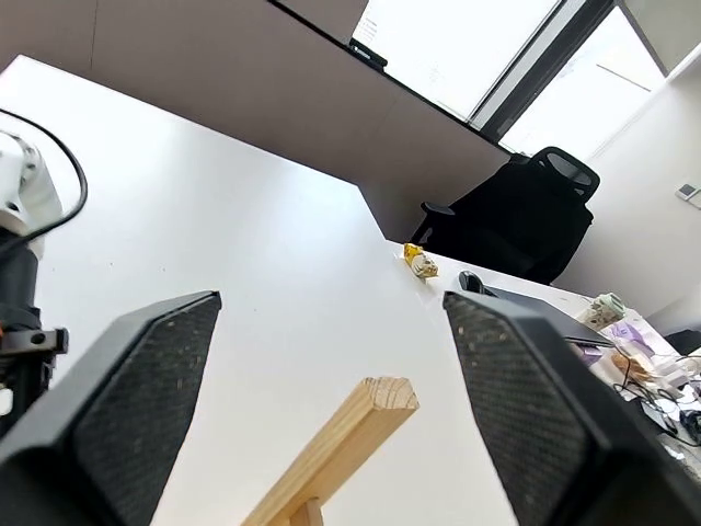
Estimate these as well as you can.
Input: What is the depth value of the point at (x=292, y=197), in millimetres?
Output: Approx. 719 millimetres
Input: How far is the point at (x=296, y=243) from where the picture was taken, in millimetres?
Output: Approx. 615 millimetres
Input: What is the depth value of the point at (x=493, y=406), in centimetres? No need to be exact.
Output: Approx. 8 centimetres
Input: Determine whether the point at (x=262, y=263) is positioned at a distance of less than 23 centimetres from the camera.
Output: No
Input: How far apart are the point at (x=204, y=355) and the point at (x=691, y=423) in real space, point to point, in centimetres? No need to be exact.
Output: Approx. 122 centimetres
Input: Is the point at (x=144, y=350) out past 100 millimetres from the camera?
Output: No
